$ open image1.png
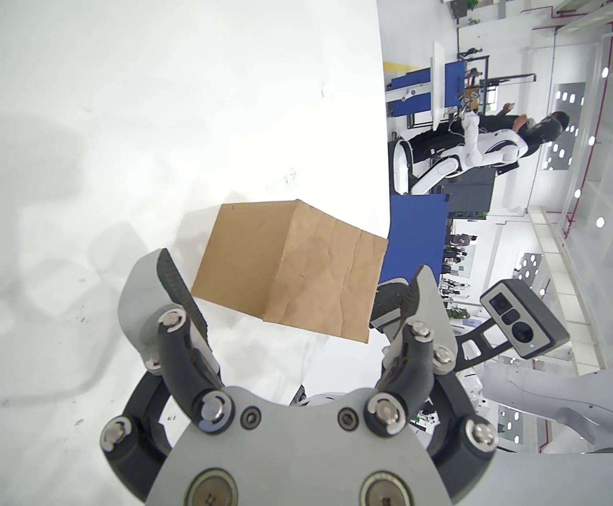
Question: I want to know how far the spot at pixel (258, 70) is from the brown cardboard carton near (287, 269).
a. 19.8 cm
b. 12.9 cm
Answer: a

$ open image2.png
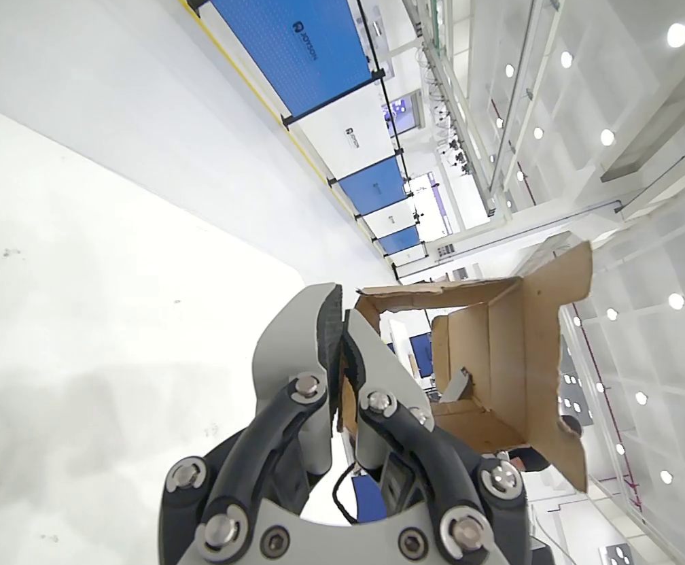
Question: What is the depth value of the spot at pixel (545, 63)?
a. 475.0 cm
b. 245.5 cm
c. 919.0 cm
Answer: a

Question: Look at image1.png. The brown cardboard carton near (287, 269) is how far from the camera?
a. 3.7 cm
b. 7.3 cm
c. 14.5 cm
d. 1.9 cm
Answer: c

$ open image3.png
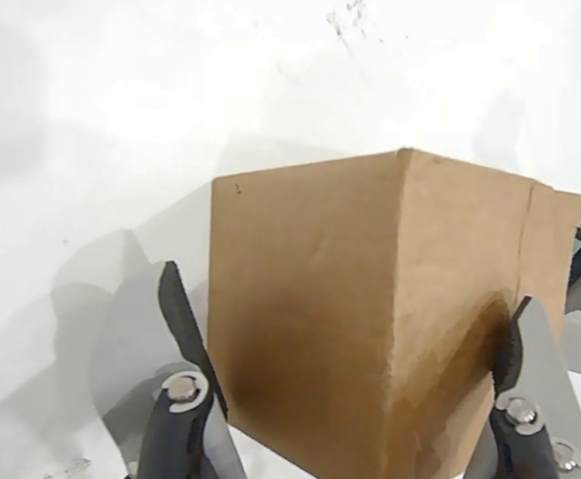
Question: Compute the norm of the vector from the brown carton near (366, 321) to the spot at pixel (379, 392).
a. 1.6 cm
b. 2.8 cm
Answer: a

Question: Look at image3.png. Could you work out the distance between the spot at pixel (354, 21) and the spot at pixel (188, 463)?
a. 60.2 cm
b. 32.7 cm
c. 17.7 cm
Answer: c

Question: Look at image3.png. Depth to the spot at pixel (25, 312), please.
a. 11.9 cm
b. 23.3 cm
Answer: a

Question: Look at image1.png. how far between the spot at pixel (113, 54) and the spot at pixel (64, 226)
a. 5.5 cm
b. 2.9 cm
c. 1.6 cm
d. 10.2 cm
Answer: d

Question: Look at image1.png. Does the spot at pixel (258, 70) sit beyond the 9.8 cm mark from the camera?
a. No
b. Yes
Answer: b

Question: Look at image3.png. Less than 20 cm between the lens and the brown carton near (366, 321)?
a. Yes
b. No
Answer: a

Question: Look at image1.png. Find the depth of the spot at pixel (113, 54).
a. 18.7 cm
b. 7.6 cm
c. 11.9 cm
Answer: c

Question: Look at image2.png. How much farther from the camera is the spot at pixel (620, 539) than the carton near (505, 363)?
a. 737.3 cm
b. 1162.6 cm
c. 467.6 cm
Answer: c

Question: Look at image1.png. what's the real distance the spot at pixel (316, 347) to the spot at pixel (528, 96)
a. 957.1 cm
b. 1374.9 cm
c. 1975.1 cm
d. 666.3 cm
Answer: d

